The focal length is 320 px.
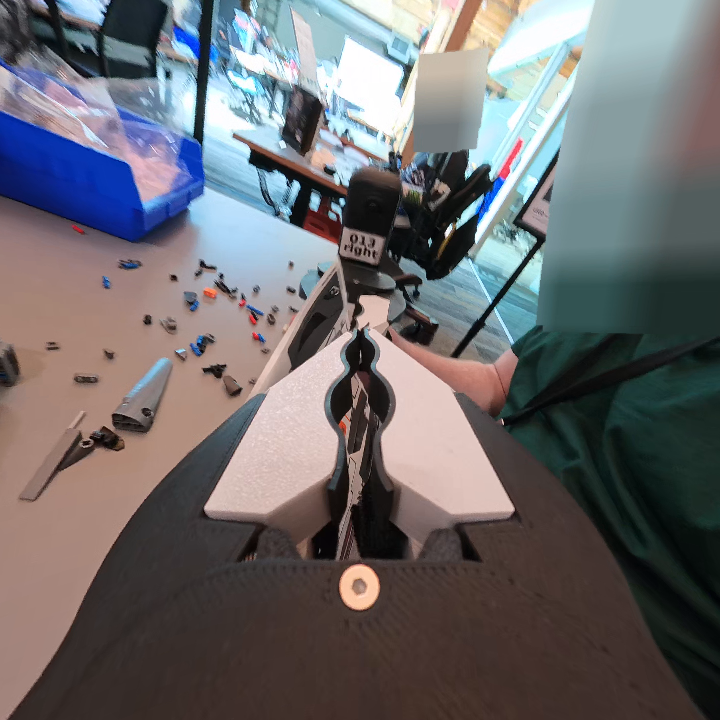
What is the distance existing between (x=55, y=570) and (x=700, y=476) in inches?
16.20

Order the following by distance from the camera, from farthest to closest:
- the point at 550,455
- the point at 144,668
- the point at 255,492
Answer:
the point at 550,455 → the point at 255,492 → the point at 144,668

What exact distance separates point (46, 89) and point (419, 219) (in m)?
1.722

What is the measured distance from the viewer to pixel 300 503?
66 mm

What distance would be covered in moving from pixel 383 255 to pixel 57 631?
33.2cm

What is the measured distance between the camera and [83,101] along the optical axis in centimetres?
47.1

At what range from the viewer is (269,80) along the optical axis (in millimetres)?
4800

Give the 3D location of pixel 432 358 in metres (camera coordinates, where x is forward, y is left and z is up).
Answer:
(0.411, -0.093, 0.002)

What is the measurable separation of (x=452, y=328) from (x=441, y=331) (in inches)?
6.70

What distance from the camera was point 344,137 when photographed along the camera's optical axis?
246.8cm

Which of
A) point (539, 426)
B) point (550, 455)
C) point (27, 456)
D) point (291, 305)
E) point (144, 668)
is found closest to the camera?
point (144, 668)

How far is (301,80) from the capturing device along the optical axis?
1.770 metres

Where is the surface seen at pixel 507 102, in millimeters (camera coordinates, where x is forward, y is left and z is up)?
(4597, -2096, 3649)

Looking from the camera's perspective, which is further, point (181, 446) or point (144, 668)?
point (181, 446)

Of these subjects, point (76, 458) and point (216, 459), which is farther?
point (76, 458)

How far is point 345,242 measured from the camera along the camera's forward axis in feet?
0.989

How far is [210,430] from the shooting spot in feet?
0.916

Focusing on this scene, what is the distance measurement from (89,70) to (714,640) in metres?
2.804

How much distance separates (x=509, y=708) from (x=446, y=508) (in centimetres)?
2.9

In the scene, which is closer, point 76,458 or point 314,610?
point 314,610

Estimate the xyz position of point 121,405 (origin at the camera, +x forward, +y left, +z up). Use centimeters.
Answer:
(24.9, 18.4, -3.5)

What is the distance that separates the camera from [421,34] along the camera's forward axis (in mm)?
4963

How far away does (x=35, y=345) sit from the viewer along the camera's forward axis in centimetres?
27.4
